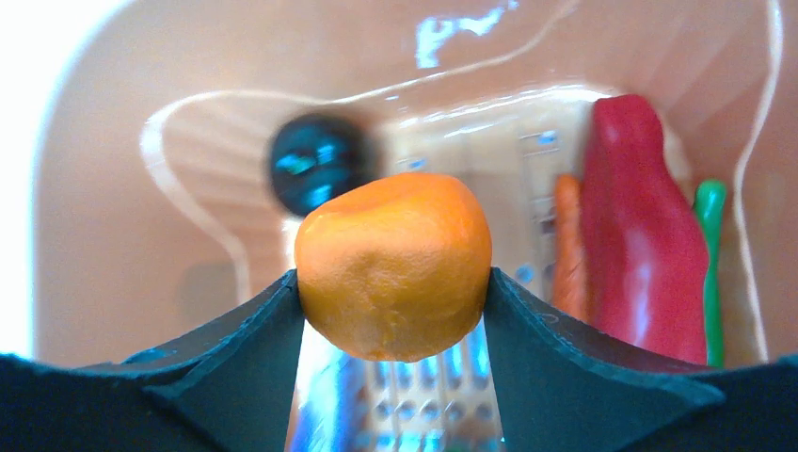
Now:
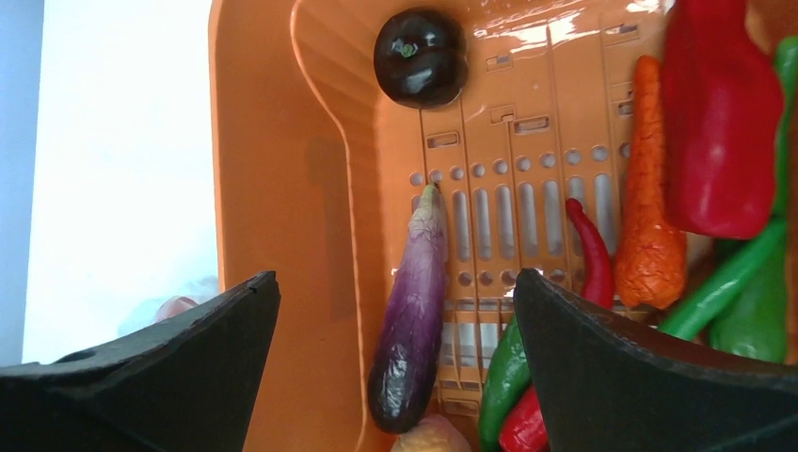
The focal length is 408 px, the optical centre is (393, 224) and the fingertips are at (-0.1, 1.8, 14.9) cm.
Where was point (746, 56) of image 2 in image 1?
[665, 199]
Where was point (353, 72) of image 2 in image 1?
[248, 180]
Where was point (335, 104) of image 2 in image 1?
[228, 219]
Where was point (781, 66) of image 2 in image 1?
[702, 212]
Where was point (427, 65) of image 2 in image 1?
[323, 182]
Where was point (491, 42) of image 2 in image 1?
[404, 143]
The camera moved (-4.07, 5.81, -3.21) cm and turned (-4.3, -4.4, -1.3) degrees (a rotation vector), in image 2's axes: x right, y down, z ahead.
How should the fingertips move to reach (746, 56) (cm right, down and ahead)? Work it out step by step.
Match in image 1: (665, 199)
Lens distortion: small
Corrected for the turn = (665, 199) rotated by (4.3, 4.4, 1.3) degrees = (716, 173)
Disparity in y = 173 − 56 = 117 px
Pixels from centre = 173 − 224 = -51 px
Depth = (focal length × move down − pixels from centre × move ahead) ÷ disparity = (408 × 5.81 − (-51) × (-3.21)) ÷ 117 = (2370.48 − 163.71) ÷ 117 = 2206.77 ÷ 117 = 18.9 cm
Right of the camera ≈ 16.8 cm
Down from the camera ≈ -7.9 cm
From the fingertips = (right, down, depth) − fingertips = (16.8, -7.9, 18.9) − (-0.1, 1.8, 14.9) = (16.9, -9.7, 4.0) cm
Would the fingertips close on that exact spot? no
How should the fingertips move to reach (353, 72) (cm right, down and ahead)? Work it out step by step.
Match in image 1: (248, 180)
Lens distortion: small
Corrected for the turn = (248, 180) rotated by (4.3, 4.4, 1.3) degrees = (282, 147)
Disparity in y = 147 − 72 = 75 px
Pixels from centre = 147 − 224 = -77 px
Depth = (focal length × move down − pixels from centre × move ahead) ÷ disparity = (408 × 5.81 − (-77) × (-3.21)) ÷ 75 = (2370.48 − 247.17) ÷ 75 = 2123.31 ÷ 75 = 28.3 cm
Right of the camera = (x − centre x) × depth ÷ focal length = (353 − 393) × 28.3 ÷ 408 = -2.8 cm
Down from the camera = (y − centre y) × depth ÷ focal length = (72 − 224) × 28.3 ÷ 408 = -10.5 cm
From the fingertips = (right, down, depth) − fingertips = (-2.8, -10.5, 28.3) − (-0.1, 1.8, 14.9) = (-2.7, -12.3, 13.4) cm
Would the fingertips close on that exact spot? no
